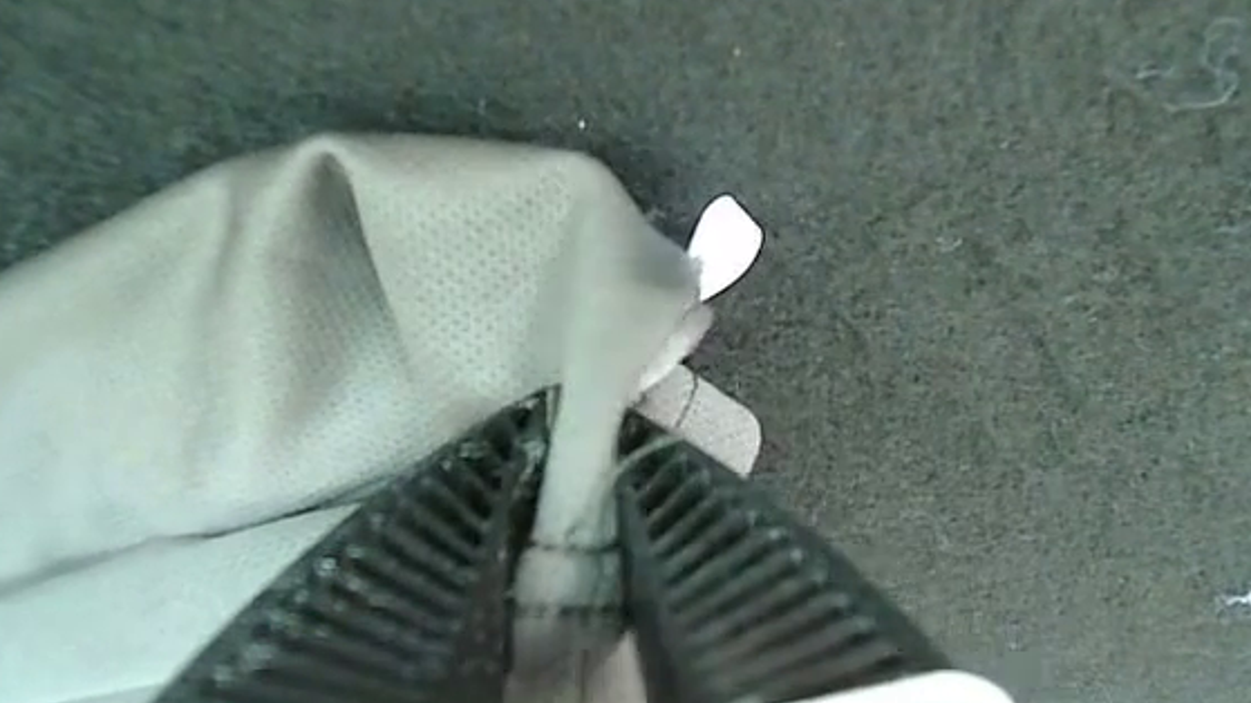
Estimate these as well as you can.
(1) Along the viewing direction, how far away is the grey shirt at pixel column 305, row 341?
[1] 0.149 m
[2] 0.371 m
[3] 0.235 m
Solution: [1]
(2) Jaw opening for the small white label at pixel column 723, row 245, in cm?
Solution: 1.1 cm
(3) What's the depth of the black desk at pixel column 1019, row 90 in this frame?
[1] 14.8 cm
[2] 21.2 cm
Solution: [1]
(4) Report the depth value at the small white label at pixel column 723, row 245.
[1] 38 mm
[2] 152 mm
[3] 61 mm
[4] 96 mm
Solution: [2]
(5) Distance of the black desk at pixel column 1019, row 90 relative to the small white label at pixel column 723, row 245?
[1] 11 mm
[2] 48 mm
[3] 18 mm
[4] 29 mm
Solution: [2]
